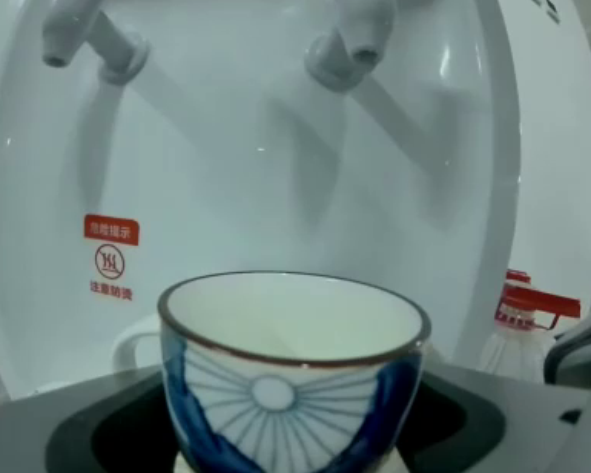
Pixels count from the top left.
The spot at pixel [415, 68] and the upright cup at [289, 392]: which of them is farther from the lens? The spot at pixel [415, 68], it's more distant.
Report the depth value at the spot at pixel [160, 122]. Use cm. Roughly 8.6 cm.
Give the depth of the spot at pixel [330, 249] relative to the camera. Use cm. It's about 10.1 cm away.
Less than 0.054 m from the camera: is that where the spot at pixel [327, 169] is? No.
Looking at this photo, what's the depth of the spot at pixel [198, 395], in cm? Maybe 5.0 cm.
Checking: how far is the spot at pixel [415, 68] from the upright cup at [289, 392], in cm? 14.0 cm
